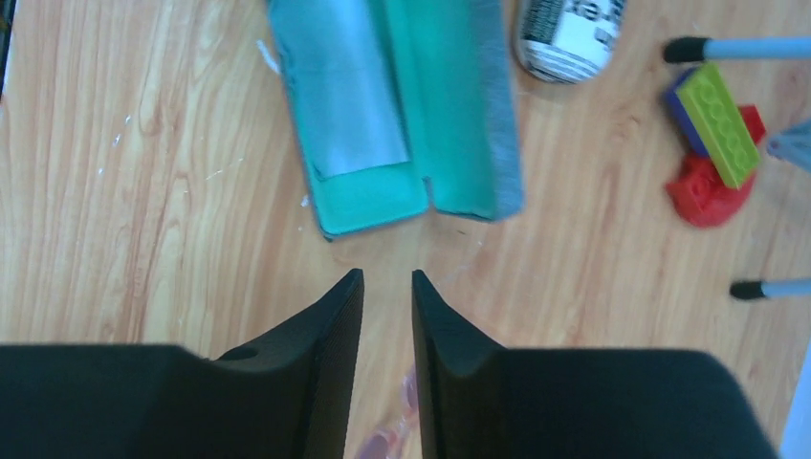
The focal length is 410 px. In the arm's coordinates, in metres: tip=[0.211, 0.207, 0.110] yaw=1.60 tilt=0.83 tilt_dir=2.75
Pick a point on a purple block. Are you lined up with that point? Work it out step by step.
Purple block: pixel (671, 98)
Where the gripper would land, going straight down: (322, 239)
Offset right in the image ≈ 0.260 m
Offset up in the image ≈ 0.095 m
Image right, in the arm's axes = (cos(yaw), sin(yaw)) = (cos(1.60), sin(1.60)) = (-0.029, 1.000)
Image up, in the arm's axes = (-sin(yaw), cos(yaw)) = (-1.000, -0.029)
Move = offset right × image right + offset up × image up = 0.260 × (-0.029, 1.000) + 0.095 × (-1.000, -0.029) = (-0.103, 0.257) m
Target = tip + move = (0.211, 0.207) + (-0.103, 0.257) = (0.108, 0.464) m
Distance to move = √((-0.103)² + 0.257²) = 0.277 m
Lined up (within 0.02 m)? 0.277 ≥ 0.02, so no
